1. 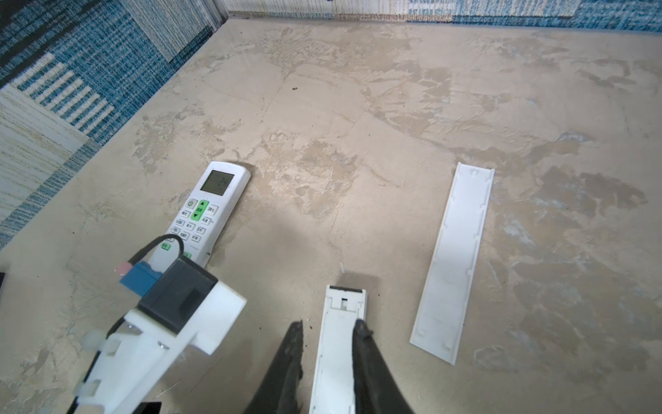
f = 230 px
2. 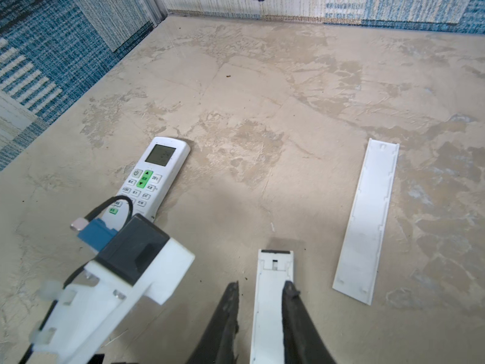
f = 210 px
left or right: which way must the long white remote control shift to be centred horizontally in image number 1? Right.
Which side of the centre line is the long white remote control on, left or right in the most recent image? Left.
